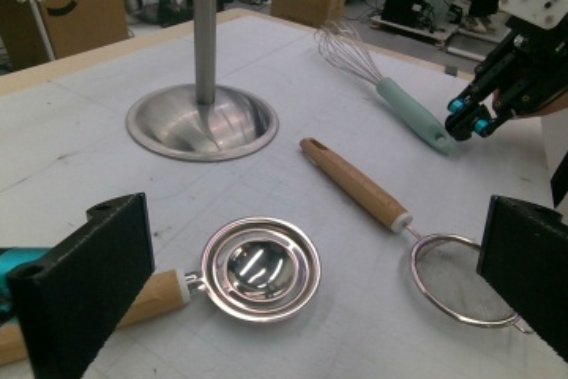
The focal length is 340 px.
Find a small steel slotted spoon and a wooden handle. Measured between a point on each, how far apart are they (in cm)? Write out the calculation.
Small steel slotted spoon: at (262, 269), depth ≈ 20.1 cm
Wooden handle: at (352, 185), depth ≈ 27.2 cm
Offset in the image plane ≈ 8.4 cm
Depth offset = 27.2 - 20.1 = 7.1 cm
Straight-line distance = sqrt(offset in the image plane^2 + depth offset^2) = sqrt(8.4^2 + 7.1^2) = 11.0 cm
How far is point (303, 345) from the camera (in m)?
0.183
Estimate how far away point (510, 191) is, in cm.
31.9
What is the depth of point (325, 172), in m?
0.296
